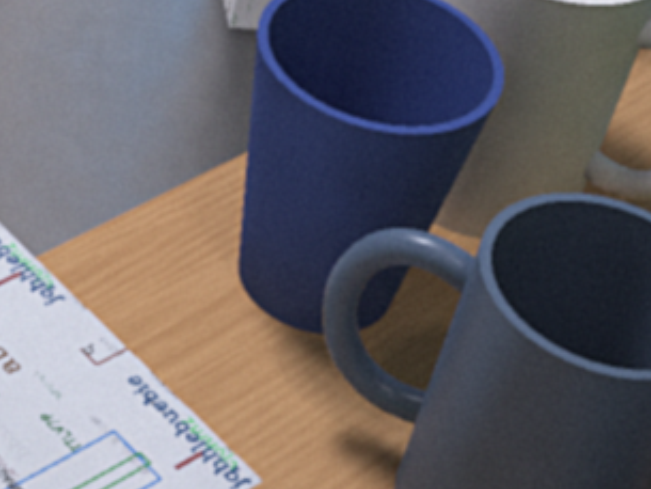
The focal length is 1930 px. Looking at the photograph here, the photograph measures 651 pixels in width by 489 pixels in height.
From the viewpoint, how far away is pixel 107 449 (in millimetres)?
549

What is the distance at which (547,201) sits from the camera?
0.521 meters

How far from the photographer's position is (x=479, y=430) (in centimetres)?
50.7

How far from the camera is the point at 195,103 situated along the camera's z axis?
67.2 centimetres

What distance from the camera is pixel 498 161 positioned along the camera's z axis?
628 mm

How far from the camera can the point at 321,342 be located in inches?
23.58

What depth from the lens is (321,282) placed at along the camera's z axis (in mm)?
583
